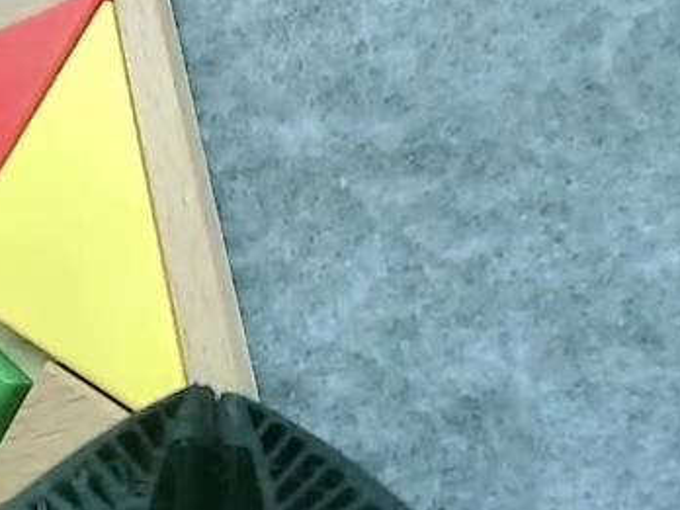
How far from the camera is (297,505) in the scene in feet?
0.341

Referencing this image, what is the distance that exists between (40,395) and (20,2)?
0.086 meters

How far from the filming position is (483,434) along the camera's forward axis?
145 millimetres

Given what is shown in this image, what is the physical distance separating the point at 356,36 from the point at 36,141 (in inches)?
2.66

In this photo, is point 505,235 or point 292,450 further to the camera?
point 505,235

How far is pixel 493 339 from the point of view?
149 millimetres

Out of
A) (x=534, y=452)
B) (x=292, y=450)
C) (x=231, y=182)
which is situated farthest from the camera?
(x=231, y=182)

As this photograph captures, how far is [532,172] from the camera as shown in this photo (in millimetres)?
155

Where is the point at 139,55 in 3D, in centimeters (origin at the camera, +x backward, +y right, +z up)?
(-17.2, -4.0, 4.0)

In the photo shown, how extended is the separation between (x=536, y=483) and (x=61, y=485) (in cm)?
7.4

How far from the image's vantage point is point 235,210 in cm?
16.8

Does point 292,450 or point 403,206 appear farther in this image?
point 403,206

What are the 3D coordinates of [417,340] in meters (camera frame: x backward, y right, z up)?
(-0.152, 0.013, -0.015)

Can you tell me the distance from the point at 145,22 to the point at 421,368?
0.287 feet

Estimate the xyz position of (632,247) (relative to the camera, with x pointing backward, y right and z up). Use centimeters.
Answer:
(-14.7, 4.7, 0.1)

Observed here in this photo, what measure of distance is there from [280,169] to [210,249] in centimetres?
2.2

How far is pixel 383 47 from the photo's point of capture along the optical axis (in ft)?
0.555

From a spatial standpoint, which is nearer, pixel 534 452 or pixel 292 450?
pixel 292 450

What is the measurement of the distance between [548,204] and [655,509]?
51mm

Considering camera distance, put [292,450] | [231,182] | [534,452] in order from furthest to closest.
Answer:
[231,182] > [534,452] > [292,450]

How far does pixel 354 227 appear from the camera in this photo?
0.161 metres

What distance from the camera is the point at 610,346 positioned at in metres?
0.144

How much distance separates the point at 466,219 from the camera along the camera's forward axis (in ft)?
0.511
